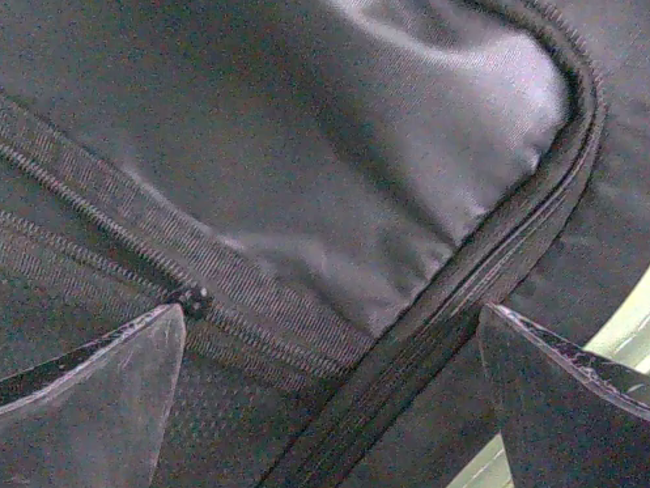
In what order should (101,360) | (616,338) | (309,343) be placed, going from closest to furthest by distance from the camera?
(101,360), (616,338), (309,343)

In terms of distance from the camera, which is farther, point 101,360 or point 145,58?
point 145,58

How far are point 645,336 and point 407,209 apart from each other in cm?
7.1

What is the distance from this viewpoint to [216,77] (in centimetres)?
15.0

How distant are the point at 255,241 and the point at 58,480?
87mm

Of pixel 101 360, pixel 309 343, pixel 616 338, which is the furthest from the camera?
pixel 309 343

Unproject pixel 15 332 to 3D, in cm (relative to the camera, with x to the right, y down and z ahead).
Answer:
(-10.0, 2.9, 16.5)

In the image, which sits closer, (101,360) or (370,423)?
(101,360)

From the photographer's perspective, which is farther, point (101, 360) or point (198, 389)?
point (198, 389)

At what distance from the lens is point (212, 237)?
15.6 centimetres

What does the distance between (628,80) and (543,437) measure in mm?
106

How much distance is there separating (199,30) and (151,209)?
2.12 inches

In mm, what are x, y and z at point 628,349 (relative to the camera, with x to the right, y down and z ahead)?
(78, 27, 129)

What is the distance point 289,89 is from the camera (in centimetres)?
14.7

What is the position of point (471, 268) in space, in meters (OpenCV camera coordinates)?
(0.043, 0.007, 0.150)

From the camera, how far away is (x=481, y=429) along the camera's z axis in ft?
0.50

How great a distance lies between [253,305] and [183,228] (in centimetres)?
3.1

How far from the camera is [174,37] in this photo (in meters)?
0.15

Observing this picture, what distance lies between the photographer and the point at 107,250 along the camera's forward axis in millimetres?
158

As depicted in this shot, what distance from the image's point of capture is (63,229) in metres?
0.16

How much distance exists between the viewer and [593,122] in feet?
0.48

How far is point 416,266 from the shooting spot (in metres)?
0.15

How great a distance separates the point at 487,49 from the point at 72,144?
0.411ft
